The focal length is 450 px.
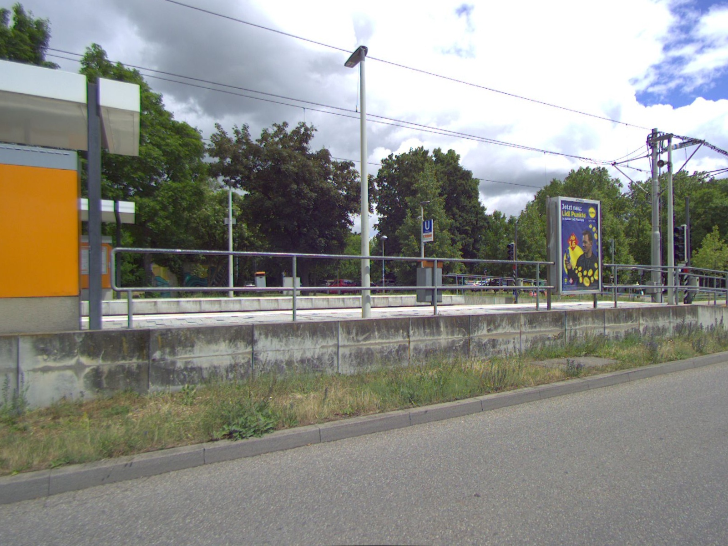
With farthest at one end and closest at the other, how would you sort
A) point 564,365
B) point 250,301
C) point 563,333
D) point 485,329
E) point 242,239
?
1. point 242,239
2. point 250,301
3. point 563,333
4. point 485,329
5. point 564,365

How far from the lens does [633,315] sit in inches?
379

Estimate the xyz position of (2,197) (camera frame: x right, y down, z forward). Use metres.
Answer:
(-3.79, -0.76, 4.86)

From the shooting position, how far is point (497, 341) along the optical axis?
7755 mm

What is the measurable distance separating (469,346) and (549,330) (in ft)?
6.38

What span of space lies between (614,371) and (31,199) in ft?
25.4

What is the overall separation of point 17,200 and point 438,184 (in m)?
32.8

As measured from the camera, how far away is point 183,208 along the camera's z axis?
26.4m

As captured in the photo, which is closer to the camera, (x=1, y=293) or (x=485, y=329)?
(x=1, y=293)

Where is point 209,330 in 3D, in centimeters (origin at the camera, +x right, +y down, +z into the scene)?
(-191, 68, 562)

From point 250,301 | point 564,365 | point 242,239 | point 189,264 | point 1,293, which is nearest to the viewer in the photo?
point 1,293

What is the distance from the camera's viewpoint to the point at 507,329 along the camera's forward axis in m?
7.98

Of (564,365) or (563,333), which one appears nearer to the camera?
(564,365)

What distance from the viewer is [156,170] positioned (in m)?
25.0

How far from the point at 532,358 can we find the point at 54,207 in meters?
6.94

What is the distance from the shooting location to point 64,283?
5.09 metres

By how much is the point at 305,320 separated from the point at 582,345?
5.30 metres

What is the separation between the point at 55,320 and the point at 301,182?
57.8 ft

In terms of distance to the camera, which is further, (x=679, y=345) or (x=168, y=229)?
(x=168, y=229)

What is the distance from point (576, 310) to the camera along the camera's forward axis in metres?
8.76

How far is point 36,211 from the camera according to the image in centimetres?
496

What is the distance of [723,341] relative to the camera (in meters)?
8.89

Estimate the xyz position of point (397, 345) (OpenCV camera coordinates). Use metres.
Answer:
(0.52, 1.06, 6.82)
